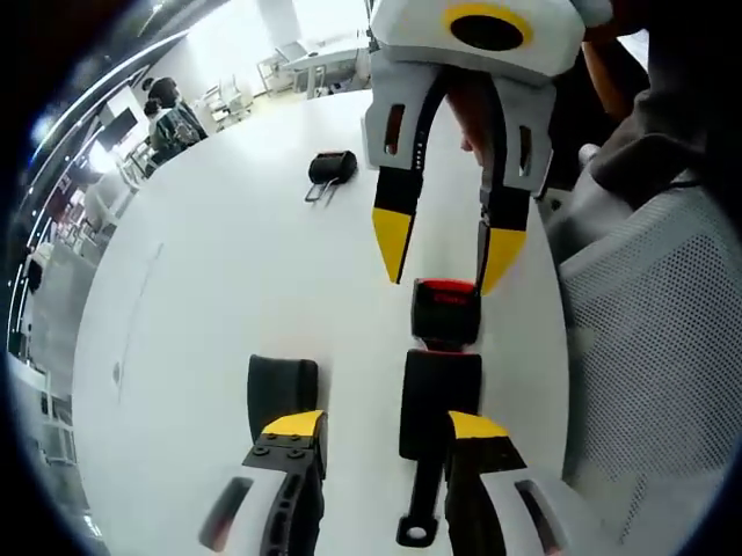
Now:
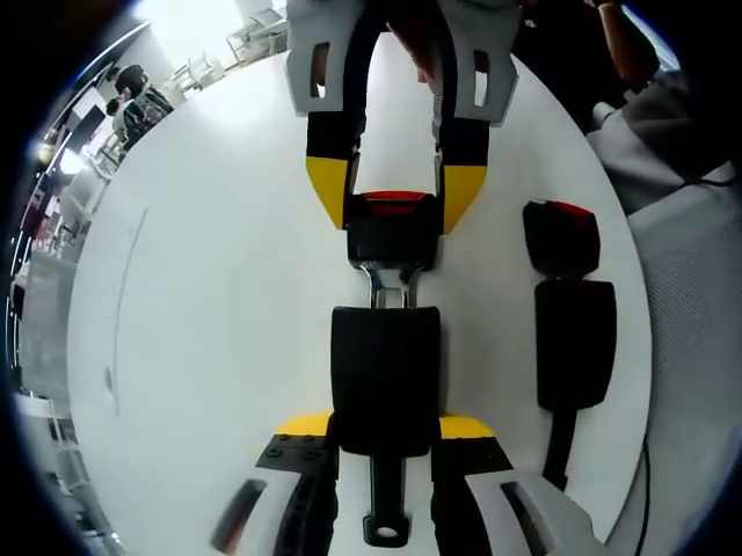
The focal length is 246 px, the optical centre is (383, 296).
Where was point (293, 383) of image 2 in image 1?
[234, 389]
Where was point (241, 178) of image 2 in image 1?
[227, 234]
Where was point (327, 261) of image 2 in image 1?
[266, 309]
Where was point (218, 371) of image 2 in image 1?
[191, 373]
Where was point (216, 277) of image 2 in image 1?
[200, 308]
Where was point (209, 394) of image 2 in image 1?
[183, 388]
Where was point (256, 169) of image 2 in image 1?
[238, 229]
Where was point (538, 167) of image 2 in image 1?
[459, 231]
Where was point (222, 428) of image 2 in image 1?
[187, 413]
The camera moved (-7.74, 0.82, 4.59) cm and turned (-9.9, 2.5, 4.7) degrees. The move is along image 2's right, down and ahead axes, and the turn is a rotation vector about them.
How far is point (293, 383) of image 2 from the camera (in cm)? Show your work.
Same point in image 1: (234, 389)
Lens distortion: too large to triangulate
Depth by eye ≈ 13.5 cm
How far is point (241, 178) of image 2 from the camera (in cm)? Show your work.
Same point in image 1: (227, 234)
Lens distortion: too large to triangulate
Depth by eye ≈ 18.1 cm
